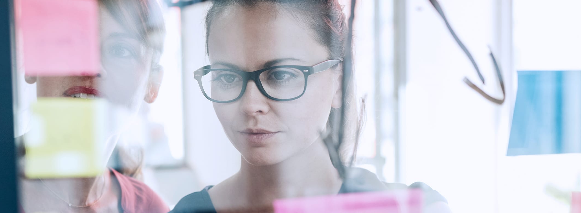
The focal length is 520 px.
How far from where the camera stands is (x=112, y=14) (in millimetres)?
704

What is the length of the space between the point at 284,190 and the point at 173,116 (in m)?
0.21

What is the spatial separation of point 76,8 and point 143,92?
0.50 feet

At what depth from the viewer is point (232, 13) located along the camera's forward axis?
0.78 metres

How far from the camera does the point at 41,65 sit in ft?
2.04

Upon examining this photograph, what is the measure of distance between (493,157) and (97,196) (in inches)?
25.7

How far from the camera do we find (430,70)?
88 centimetres

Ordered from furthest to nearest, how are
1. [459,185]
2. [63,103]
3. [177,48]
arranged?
[459,185], [177,48], [63,103]

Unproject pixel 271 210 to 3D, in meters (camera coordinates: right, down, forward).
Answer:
(-0.03, 0.16, 0.81)

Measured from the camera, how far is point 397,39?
0.86 m

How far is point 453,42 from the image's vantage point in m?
0.88

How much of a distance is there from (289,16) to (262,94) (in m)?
0.13

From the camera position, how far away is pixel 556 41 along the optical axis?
3.07 ft

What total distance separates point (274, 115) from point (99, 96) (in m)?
0.25

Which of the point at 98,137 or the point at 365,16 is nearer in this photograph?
the point at 98,137

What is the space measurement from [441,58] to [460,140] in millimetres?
147

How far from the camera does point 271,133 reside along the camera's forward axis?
80 cm

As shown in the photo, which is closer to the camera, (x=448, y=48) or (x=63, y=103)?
(x=63, y=103)

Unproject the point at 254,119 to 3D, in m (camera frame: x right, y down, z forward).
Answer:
(-0.05, 0.02, 0.79)

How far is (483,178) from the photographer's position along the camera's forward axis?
3.03ft

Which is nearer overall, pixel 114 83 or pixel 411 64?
pixel 114 83

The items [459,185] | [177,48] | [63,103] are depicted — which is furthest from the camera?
[459,185]

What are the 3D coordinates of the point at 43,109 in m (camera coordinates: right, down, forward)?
(-0.30, 0.00, 0.63)
